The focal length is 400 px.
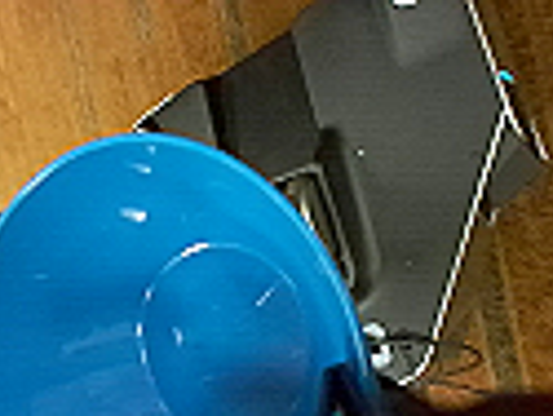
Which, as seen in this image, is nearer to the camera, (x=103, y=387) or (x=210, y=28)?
(x=103, y=387)

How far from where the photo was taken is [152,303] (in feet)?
0.663

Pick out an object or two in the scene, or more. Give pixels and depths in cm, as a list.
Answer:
- bright blue bowl (152, 285): 20.3 cm

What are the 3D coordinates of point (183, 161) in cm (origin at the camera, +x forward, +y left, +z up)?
(14.8, 3.4, 1.7)

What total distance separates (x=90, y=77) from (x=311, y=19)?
0.950 meters

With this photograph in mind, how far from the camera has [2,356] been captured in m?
0.166

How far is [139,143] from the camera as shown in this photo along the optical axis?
0.146 m

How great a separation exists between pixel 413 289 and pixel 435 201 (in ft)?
0.370

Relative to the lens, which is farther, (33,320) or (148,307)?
(148,307)

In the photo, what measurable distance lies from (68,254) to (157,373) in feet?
0.236

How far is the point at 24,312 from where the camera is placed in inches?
6.81

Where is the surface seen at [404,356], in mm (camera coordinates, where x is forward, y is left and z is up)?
(481, -156, -181)

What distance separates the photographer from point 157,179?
16.4 cm

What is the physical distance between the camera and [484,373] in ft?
2.484

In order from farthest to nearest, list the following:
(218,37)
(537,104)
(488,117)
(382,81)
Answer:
(218,37) > (537,104) > (382,81) > (488,117)

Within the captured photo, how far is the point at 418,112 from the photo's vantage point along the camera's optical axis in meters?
0.475

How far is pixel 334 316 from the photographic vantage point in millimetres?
132

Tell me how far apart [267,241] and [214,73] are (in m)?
0.918
